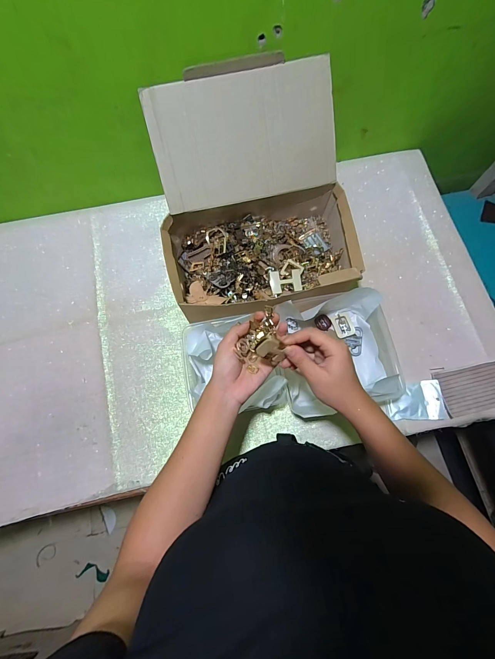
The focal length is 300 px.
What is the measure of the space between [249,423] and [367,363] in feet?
0.808

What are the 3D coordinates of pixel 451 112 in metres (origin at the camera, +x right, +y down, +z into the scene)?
(0.444, -0.474, 0.653)

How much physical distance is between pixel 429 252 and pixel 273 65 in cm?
45.5

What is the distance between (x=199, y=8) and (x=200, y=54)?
4.9 centimetres

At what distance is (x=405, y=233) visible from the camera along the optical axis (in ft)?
2.128

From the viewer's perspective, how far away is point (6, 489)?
0.511 meters

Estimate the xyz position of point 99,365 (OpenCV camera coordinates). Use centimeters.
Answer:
(-28.5, 7.0, 57.7)

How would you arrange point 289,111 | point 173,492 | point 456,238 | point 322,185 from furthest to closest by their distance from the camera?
point 456,238, point 322,185, point 289,111, point 173,492

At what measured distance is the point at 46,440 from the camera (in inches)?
21.10

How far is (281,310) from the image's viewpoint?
0.571 m

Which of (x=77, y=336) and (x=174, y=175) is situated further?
(x=77, y=336)

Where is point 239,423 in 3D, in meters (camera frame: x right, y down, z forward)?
(-0.015, 0.169, 0.536)

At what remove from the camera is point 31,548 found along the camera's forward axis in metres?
1.131

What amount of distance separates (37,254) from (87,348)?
258 millimetres

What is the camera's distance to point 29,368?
0.571 m

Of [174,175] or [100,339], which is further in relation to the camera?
[100,339]

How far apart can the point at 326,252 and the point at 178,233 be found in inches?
12.17

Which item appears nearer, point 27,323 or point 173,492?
point 173,492

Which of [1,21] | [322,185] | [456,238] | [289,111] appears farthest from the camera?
[456,238]

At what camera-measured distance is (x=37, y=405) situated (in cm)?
55.3

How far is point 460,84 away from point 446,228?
27.6 centimetres

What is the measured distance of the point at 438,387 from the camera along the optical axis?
0.542 m

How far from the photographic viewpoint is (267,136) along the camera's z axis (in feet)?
1.724
